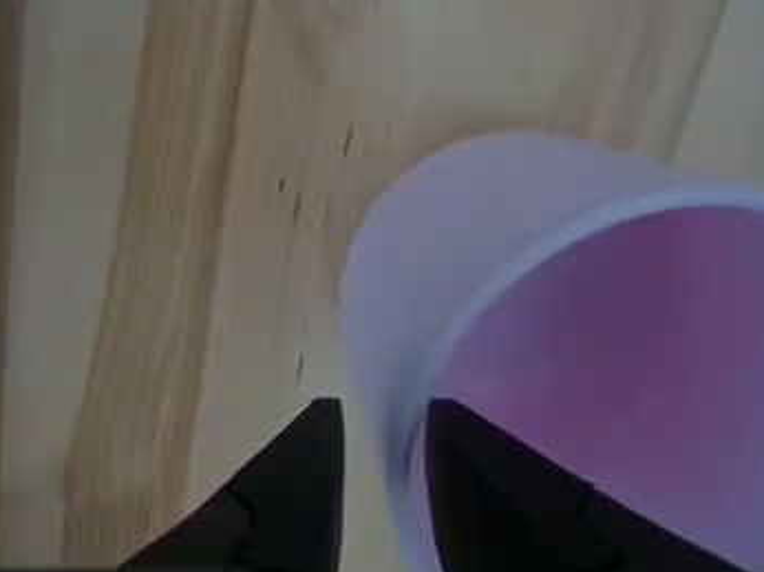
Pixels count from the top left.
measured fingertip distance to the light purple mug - 7 cm
